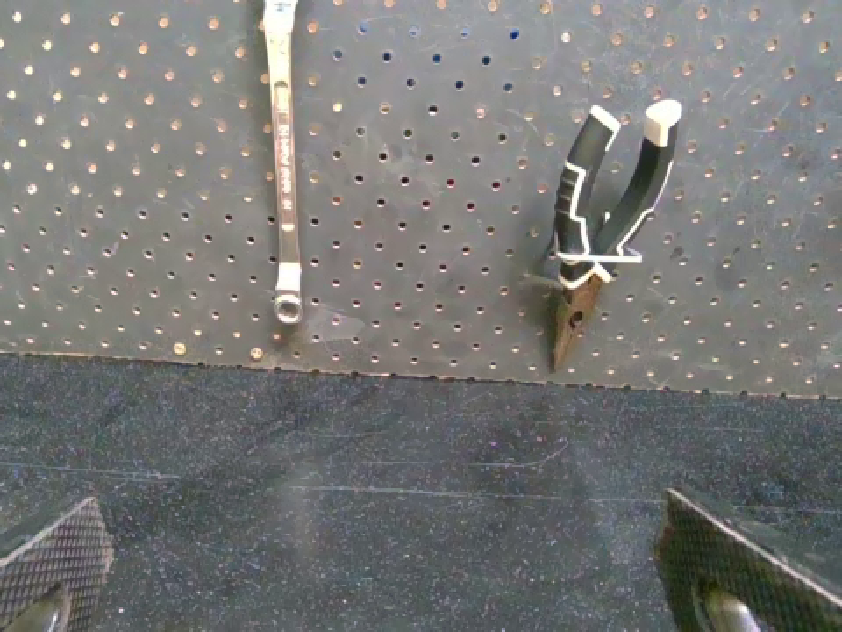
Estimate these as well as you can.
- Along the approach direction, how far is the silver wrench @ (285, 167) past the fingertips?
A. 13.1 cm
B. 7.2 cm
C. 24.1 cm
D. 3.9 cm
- C.
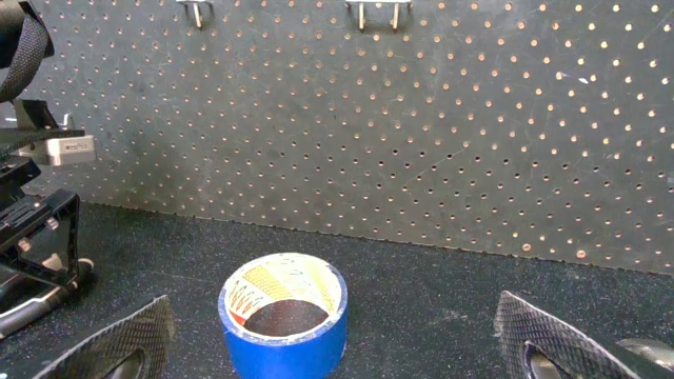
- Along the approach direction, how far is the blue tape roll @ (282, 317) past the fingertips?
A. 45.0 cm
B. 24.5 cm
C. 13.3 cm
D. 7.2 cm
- C.
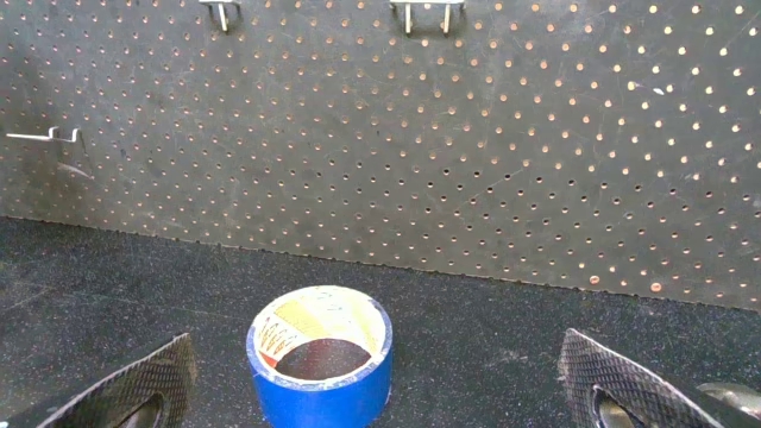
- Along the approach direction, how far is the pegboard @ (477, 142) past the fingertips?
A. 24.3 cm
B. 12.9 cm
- A.
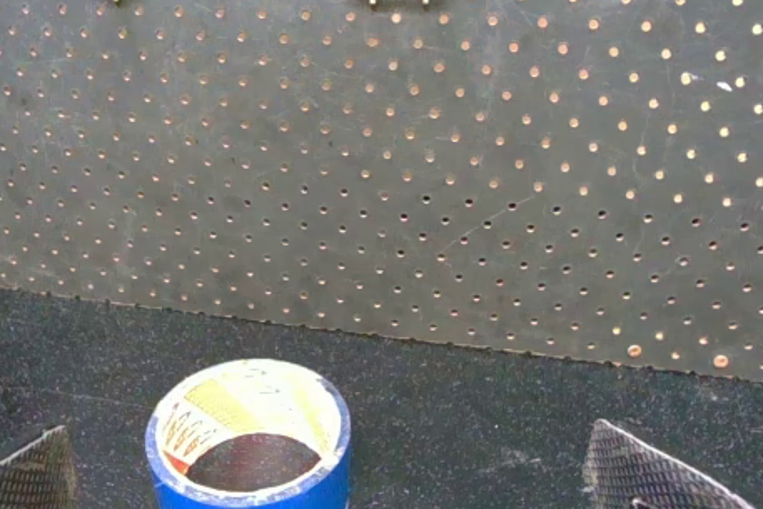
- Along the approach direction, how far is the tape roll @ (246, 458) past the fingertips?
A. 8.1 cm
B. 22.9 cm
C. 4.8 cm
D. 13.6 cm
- D.
